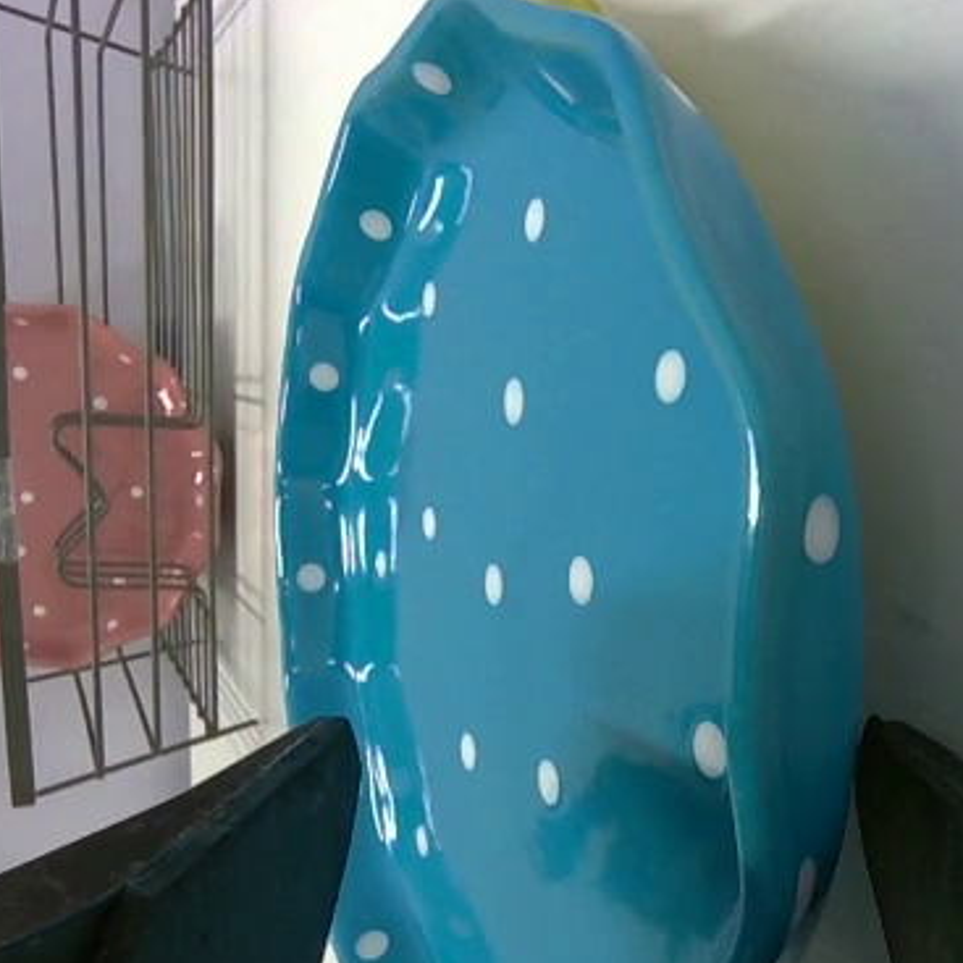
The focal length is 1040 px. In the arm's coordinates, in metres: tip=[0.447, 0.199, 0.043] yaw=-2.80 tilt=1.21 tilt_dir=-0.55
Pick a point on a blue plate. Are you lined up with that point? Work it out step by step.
Blue plate: pixel (573, 570)
Spot straight below the gripper: (622, 736)
Gap right in the picture ~ -0.015 m
Gap up in the picture ~ 0.024 m
Picture right, in the arm's axes = (cos(yaw), sin(yaw)) = (cos(-2.80), sin(-2.80)) = (-0.942, -0.335)
Picture up, in the arm's axes = (-sin(yaw), cos(yaw)) = (0.335, -0.942)
Move = gap right * picture right + gap up * picture up = -0.015 * (-0.942, -0.335) + 0.024 * (0.335, -0.942) = (0.022, -0.018) m
New position = tip + move = (0.447, 0.199) + (0.022, -0.018) = (0.469, 0.181) m
Distance to move = sqrt(0.022**2 + (-0.018)**2) = 0.028 m
Lined up (within 0.02 m)? 0.028 >= 0.02, so no
